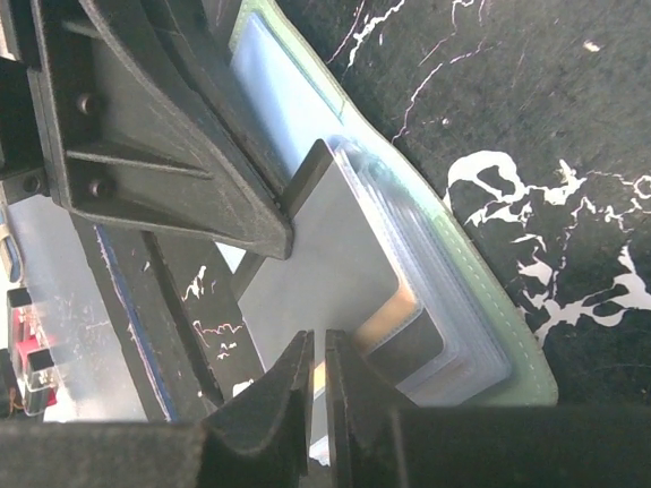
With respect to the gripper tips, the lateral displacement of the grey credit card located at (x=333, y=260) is 0.4 centimetres to the right.
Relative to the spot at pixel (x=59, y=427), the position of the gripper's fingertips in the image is higher.
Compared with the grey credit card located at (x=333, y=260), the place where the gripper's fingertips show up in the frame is lower.
